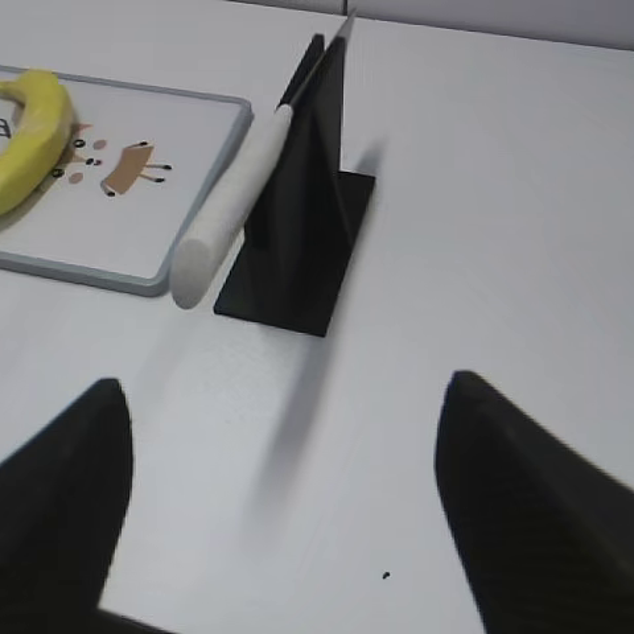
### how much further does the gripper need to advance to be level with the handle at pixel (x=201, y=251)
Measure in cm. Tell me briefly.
Around 15.3cm forward.

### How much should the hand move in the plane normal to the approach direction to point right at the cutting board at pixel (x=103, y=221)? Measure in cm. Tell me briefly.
It's 12.9cm left and 7.7cm down in the gripper's frame.

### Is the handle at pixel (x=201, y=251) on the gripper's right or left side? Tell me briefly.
I'm going with left.

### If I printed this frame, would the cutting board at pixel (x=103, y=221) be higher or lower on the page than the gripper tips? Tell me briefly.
In the frame, the cutting board at pixel (x=103, y=221) appears higher than the gripper tips.

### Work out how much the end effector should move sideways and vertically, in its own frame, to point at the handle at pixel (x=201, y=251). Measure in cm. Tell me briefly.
It's 3.3cm left and 2.2cm down in the gripper's frame.

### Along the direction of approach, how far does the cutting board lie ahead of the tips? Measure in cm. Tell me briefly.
Estimated 36.3cm.

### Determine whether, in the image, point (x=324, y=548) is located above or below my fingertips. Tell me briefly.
In the image, point (x=324, y=548) is below the fingertips.

